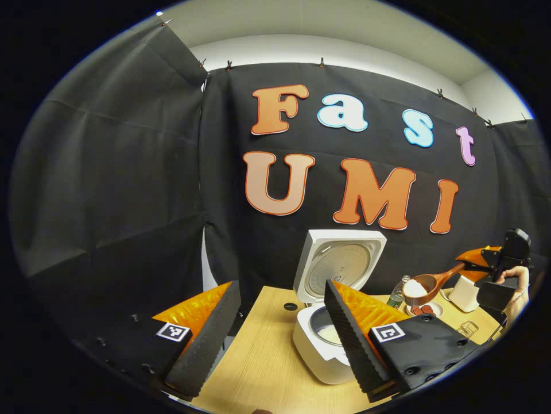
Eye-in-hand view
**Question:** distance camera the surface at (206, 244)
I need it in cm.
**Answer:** About 91.7 centimeters

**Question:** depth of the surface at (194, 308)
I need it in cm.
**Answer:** About 9.3 centimeters

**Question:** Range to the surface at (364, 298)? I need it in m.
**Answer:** About 0.103 meters

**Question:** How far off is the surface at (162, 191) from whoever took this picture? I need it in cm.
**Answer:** About 57.4 centimeters

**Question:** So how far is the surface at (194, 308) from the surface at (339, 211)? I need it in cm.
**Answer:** About 72.0 centimeters

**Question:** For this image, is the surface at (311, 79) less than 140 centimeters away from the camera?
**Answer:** Yep

